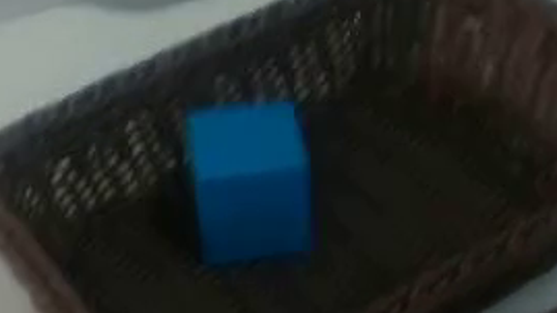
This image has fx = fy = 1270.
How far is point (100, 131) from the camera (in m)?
0.583
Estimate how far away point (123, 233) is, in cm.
59.2
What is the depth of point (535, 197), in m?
0.590
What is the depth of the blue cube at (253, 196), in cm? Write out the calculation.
Real span ≈ 6.8 cm
Endpoints: (240, 106), (262, 256)
Apparent span = √((262 − 240)² + (256 − 106)²) = 152 px
Distance = focal length × real span ÷ apparent span = 1270 × 6.8 ÷ 152 = 56.8 cm
